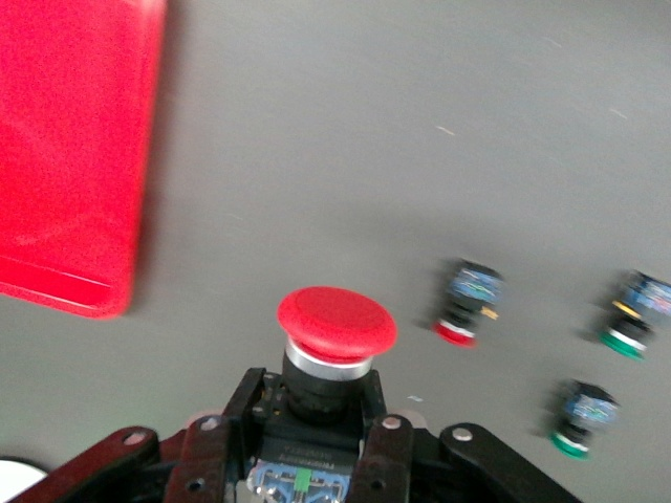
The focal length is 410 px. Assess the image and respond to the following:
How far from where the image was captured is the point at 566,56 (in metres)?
0.33

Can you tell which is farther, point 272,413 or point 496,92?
point 496,92

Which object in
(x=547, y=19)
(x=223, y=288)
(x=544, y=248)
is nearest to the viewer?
(x=547, y=19)

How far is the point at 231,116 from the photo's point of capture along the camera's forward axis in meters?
0.36

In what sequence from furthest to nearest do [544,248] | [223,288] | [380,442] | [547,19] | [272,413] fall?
[223,288]
[544,248]
[547,19]
[272,413]
[380,442]

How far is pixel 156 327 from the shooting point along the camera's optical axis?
1.453 feet

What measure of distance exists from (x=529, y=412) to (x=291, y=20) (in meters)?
0.47

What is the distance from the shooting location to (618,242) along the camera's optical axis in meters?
0.38

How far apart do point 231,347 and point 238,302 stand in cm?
5.8

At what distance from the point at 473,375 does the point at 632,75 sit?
31.5 centimetres

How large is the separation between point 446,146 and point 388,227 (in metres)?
0.09

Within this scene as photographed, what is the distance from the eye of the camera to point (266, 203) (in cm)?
38.5

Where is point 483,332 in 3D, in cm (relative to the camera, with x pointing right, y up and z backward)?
(15.2, -8.0, -42.4)

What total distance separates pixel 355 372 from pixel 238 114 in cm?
29.3

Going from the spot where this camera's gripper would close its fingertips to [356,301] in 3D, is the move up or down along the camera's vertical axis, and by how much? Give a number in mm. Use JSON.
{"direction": "up", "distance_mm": 45}

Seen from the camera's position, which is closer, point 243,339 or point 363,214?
point 363,214

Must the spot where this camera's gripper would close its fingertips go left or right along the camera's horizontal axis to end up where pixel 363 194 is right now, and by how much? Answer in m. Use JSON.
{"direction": "right", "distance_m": 0.033}

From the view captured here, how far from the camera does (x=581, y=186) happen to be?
36.3cm

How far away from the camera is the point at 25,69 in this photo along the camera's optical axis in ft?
1.15

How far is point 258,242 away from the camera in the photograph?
15.73 inches

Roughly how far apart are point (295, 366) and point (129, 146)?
32.9 centimetres

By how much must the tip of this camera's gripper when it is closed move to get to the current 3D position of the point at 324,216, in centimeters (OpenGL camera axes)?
(-0.3, 10.0, -22.2)

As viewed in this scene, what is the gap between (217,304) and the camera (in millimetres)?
428

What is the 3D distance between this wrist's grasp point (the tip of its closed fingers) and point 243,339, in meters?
0.29

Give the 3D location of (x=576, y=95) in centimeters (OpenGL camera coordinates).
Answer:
(19.8, 13.4, -33.6)

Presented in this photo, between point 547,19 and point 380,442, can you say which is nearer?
point 380,442

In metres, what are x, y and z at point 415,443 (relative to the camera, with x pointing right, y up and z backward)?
(0.022, -0.053, -0.114)
